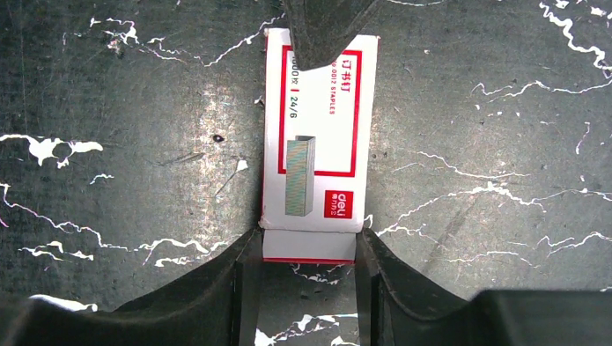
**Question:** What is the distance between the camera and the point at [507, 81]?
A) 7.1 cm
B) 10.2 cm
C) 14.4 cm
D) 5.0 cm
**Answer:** C

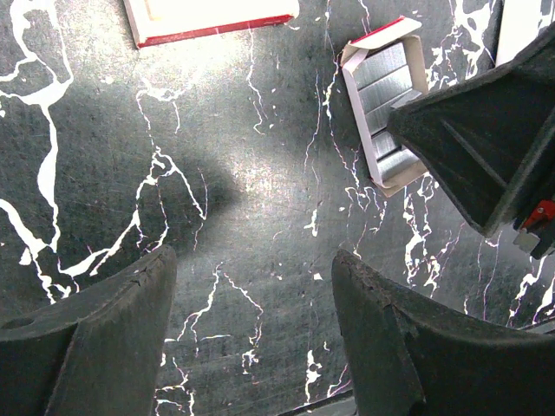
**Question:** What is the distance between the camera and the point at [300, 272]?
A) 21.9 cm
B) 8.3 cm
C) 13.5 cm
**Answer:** A

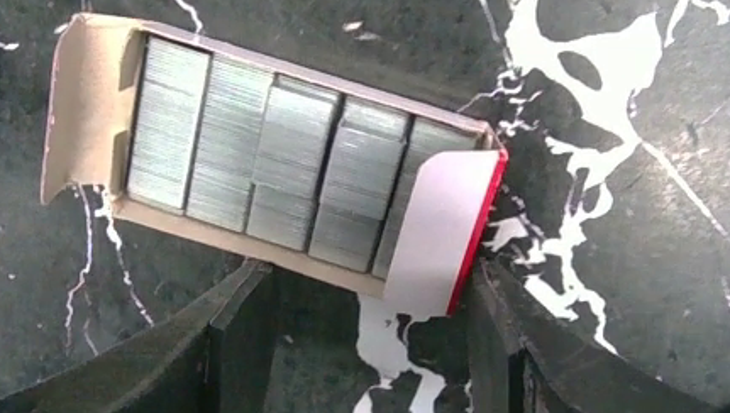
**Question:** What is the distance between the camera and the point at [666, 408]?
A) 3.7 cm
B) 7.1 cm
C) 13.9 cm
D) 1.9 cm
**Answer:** B

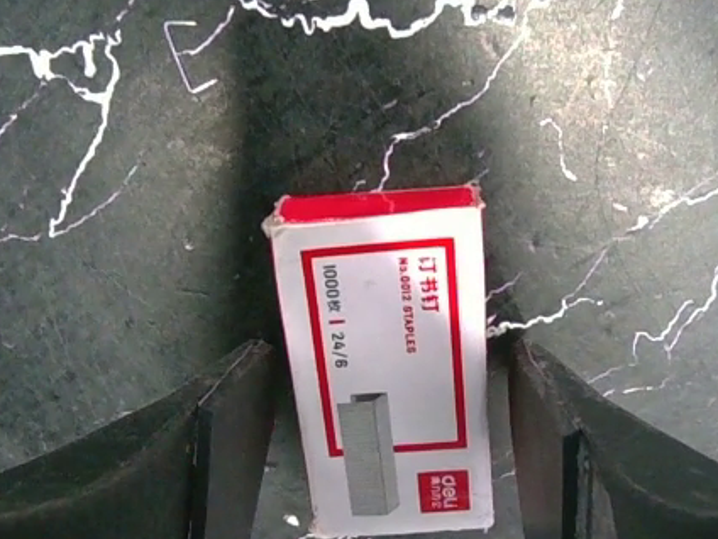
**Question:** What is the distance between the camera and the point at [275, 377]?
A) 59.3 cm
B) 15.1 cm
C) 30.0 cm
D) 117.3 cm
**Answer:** B

